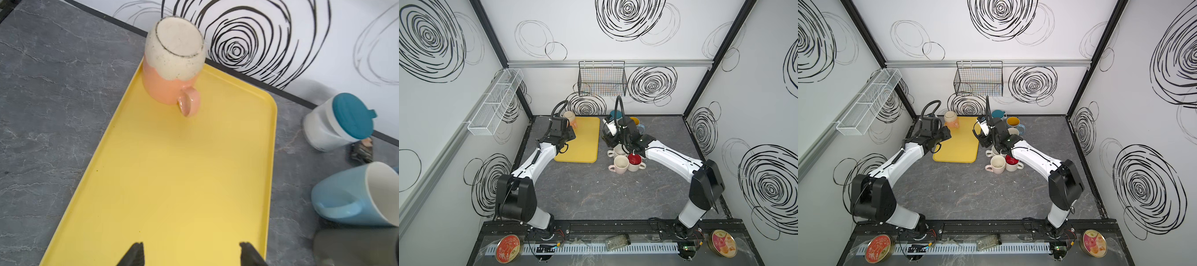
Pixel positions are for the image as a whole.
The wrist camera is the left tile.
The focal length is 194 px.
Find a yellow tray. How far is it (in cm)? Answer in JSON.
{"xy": [171, 188], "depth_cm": 28.3}
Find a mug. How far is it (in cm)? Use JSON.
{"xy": [173, 62], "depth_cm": 25.5}
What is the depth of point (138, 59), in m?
0.347
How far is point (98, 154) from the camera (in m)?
0.267
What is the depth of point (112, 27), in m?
0.355
